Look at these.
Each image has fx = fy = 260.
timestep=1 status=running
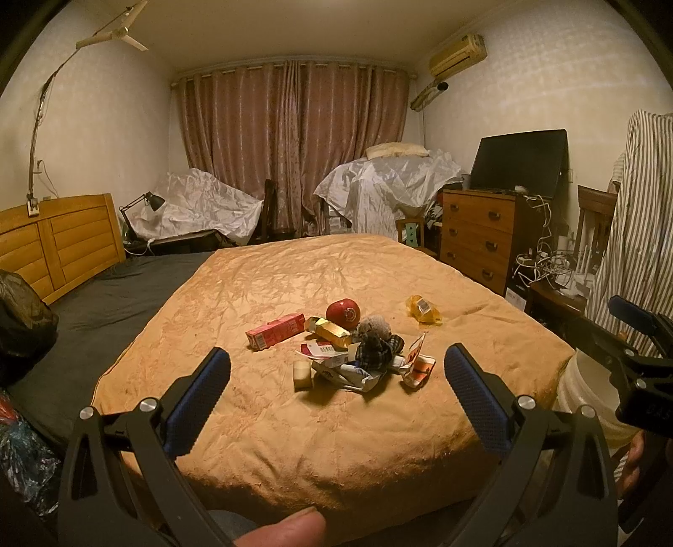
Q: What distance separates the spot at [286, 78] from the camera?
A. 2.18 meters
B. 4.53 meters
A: A
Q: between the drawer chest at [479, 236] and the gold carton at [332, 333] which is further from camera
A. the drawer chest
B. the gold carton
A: A
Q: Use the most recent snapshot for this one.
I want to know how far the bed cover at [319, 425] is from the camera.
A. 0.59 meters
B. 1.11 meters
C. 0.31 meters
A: C
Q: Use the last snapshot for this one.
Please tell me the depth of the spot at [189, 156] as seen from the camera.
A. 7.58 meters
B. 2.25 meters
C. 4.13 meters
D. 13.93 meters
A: B
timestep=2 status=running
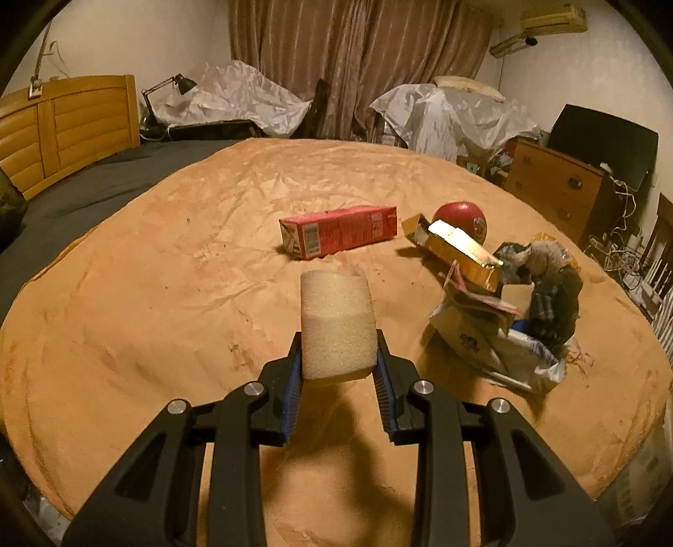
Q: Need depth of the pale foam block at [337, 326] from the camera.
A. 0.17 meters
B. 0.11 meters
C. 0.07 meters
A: B
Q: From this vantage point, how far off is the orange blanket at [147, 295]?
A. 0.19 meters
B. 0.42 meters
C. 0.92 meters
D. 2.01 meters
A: A
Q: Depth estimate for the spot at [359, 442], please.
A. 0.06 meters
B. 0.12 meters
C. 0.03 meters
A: B
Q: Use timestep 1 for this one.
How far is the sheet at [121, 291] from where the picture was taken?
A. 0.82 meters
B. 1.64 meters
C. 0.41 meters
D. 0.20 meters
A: A
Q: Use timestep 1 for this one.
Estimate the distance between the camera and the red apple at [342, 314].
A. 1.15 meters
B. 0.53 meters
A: B
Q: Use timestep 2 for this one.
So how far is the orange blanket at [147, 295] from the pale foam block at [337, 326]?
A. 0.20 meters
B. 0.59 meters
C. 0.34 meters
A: A
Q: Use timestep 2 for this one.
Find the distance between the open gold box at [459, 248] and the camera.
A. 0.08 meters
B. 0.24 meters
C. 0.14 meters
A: B
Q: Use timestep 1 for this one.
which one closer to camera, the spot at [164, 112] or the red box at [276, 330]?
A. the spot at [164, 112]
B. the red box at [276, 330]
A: B
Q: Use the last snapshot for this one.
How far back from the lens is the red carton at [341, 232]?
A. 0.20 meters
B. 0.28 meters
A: B
